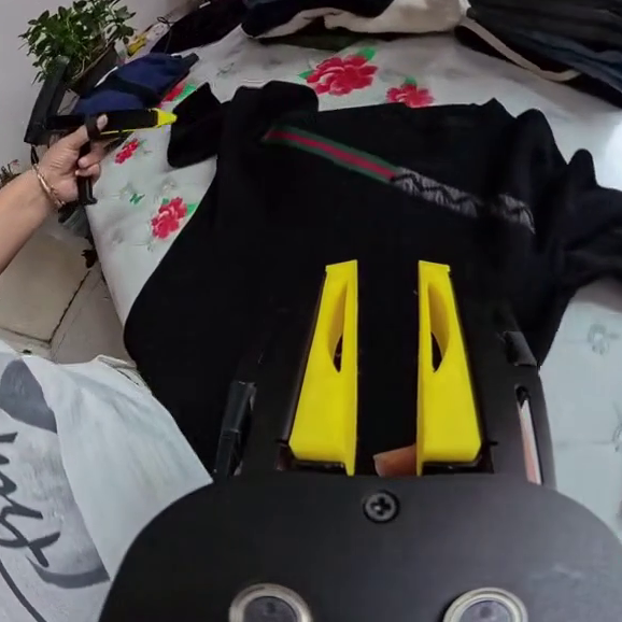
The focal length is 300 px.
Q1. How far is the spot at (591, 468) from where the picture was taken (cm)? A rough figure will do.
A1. 23 centimetres.

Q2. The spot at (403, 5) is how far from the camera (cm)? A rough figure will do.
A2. 45 centimetres.

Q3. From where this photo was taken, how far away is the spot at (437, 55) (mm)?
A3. 449 millimetres.

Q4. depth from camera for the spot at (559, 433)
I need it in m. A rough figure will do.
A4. 0.25 metres.

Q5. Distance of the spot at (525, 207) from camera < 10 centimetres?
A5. No.

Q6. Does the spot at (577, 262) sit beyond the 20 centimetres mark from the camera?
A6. Yes.

